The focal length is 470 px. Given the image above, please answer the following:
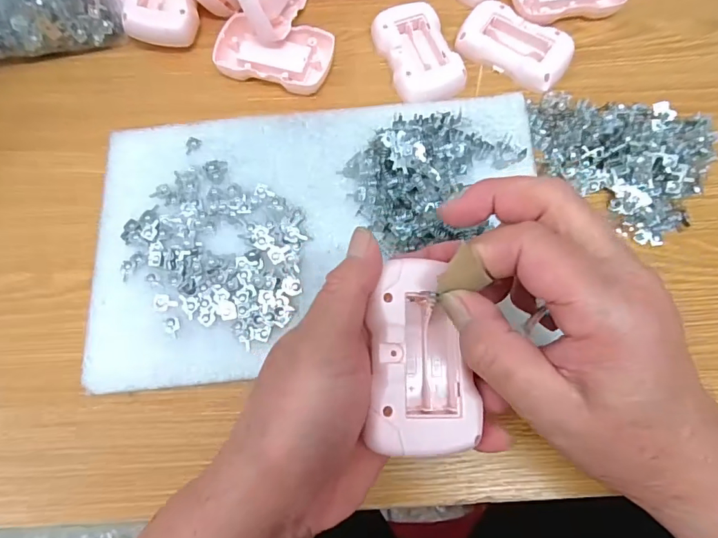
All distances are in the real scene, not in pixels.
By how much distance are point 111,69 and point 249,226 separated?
0.194 meters

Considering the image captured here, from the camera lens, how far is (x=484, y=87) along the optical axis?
365mm

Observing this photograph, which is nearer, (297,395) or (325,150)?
(297,395)

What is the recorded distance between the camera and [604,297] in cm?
16.2

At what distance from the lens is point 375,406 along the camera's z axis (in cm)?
20.0

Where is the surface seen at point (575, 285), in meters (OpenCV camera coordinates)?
(0.076, 0.006, 0.166)

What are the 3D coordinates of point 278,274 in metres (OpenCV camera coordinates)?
(-0.052, 0.004, 0.303)

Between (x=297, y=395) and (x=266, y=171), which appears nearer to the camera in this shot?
(x=297, y=395)

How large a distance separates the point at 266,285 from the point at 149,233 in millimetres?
89

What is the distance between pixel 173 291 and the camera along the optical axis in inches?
11.87

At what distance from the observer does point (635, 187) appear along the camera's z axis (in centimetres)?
32.3

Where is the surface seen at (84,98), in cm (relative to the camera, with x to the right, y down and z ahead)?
(-22.0, -13.7, 37.1)

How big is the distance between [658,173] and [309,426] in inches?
11.55

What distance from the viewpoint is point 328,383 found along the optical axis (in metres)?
0.179

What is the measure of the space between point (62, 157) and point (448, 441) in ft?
1.145

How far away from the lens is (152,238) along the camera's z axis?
12.27 inches

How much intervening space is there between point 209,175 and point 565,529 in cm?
45.9

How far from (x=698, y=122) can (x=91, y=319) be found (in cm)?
44.3

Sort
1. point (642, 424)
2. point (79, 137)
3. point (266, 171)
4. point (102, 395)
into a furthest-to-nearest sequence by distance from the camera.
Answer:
point (79, 137) > point (266, 171) > point (102, 395) > point (642, 424)

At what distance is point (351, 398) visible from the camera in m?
0.185

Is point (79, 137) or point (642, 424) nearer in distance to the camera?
point (642, 424)

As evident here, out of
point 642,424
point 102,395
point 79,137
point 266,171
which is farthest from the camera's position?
point 79,137

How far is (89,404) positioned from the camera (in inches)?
11.36
